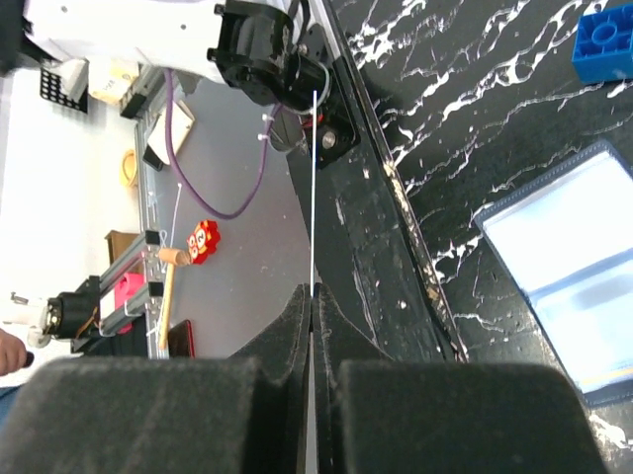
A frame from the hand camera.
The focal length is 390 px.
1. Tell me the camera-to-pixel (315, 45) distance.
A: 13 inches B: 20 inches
B
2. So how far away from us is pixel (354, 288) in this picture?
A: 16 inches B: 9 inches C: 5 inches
A
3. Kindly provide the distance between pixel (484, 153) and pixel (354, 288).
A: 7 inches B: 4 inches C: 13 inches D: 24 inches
A
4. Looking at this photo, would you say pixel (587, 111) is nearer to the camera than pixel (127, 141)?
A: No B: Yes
B
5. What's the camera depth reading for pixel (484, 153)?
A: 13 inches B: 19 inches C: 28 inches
A
